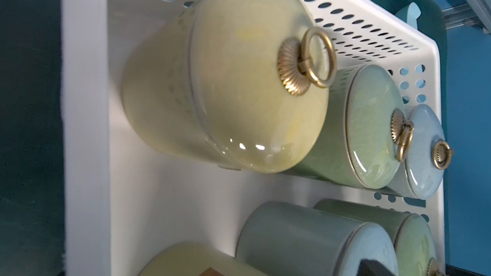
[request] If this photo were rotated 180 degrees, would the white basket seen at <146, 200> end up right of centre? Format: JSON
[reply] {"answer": "yes"}
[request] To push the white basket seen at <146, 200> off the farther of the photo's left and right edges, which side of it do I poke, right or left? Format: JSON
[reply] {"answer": "left"}
